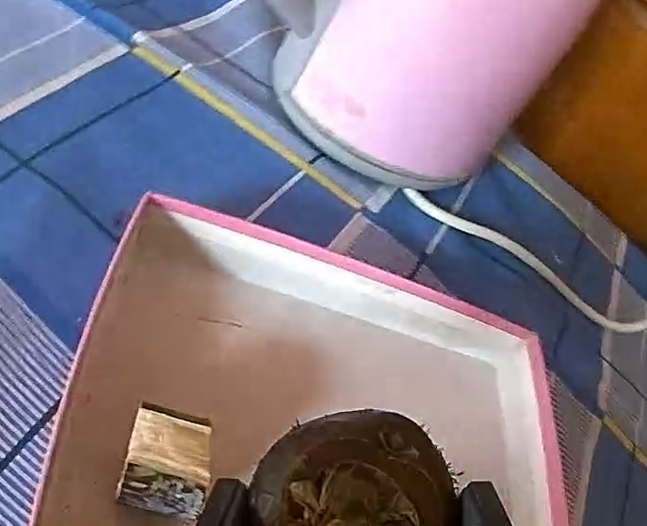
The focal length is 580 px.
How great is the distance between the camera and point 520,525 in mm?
214

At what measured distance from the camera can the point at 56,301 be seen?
0.657ft

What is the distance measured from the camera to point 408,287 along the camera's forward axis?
0.789 feet

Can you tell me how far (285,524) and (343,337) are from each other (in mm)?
151

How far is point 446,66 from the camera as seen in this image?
0.895ft

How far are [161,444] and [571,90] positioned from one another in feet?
1.361

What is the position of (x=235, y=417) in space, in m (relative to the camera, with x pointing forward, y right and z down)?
(0.200, -0.032, 0.054)

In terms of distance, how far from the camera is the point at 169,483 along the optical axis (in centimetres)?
14.7

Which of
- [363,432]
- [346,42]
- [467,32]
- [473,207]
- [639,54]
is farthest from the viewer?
[639,54]

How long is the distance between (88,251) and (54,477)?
104 millimetres

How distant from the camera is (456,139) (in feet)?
1.015

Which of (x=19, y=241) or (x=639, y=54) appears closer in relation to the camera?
(x=19, y=241)

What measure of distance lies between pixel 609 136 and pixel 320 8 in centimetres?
27.8

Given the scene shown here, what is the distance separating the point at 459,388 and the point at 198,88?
8.35 inches

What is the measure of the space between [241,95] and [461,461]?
227 mm

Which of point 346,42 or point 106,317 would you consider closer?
point 106,317

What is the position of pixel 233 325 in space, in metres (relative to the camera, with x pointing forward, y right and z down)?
(0.223, -0.035, 0.024)

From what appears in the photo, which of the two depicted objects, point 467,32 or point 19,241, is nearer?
point 19,241

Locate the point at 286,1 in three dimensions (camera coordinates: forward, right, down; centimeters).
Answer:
(27.4, -2.0, -13.4)

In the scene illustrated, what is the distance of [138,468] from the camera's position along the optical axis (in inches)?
5.74

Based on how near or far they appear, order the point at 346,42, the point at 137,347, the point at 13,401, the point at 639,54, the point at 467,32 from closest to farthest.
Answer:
1. the point at 13,401
2. the point at 137,347
3. the point at 467,32
4. the point at 346,42
5. the point at 639,54

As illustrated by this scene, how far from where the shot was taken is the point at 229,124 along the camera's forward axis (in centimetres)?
30.1

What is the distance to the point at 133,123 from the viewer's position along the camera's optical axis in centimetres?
27.5
